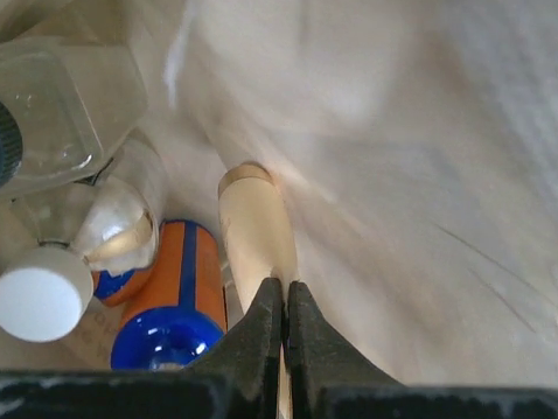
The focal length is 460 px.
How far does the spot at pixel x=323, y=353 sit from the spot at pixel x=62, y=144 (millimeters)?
116 mm

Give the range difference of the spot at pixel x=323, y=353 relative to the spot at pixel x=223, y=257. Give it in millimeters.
-251 mm

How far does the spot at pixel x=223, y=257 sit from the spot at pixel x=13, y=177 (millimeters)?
199 mm

